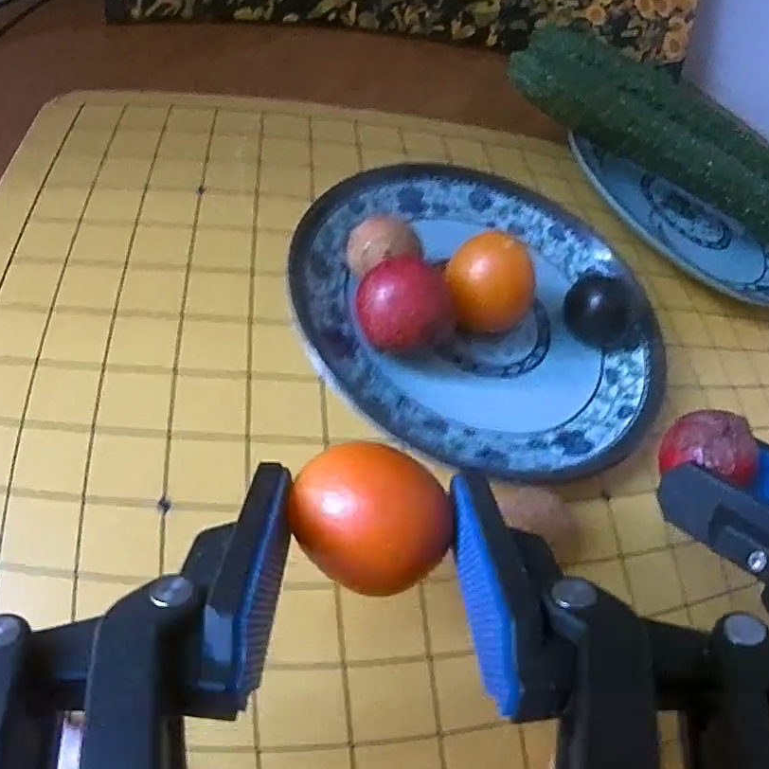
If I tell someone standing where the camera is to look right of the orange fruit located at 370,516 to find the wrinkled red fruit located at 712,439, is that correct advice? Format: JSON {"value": "yes"}
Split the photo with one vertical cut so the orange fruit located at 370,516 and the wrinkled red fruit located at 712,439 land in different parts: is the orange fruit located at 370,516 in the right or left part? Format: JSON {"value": "left"}
